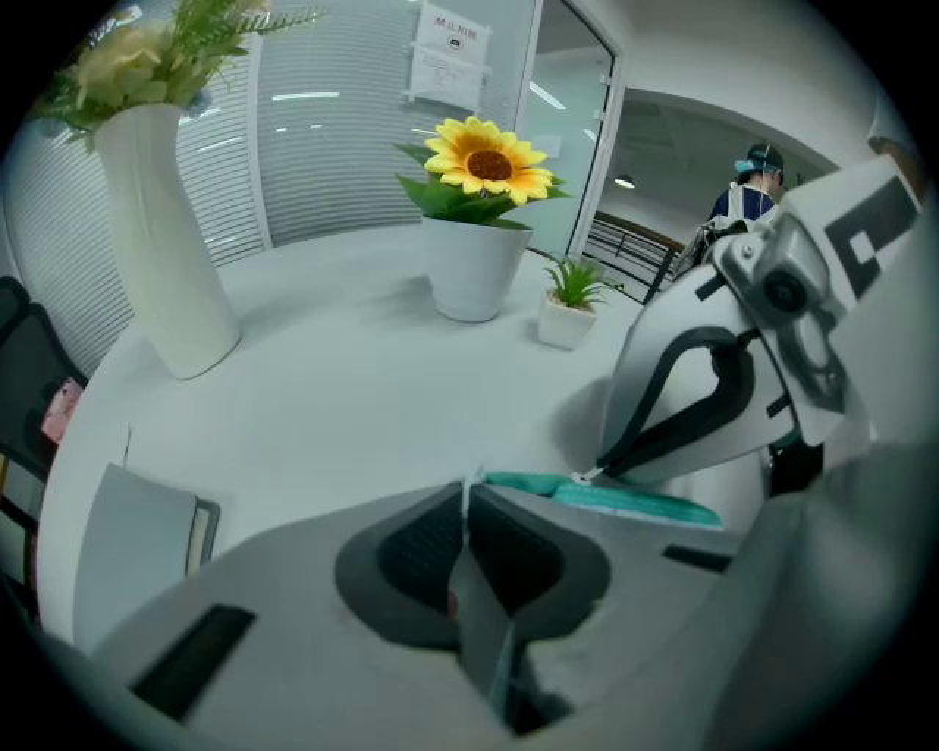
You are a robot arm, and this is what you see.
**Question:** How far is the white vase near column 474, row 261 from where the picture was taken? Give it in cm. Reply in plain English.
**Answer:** The camera is separated from the white vase near column 474, row 261 by 17.4 centimetres.

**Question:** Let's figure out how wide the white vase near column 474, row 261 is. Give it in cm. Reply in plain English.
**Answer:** The real-world width of the white vase near column 474, row 261 is close to 8.2 centimetres.

